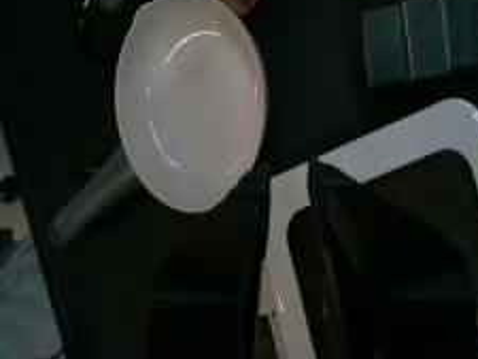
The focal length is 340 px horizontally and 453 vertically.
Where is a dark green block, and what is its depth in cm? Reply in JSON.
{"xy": [385, 62], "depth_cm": 20.0}
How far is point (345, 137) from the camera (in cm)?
23.0
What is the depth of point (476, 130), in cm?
19.0
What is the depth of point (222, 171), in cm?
24.2
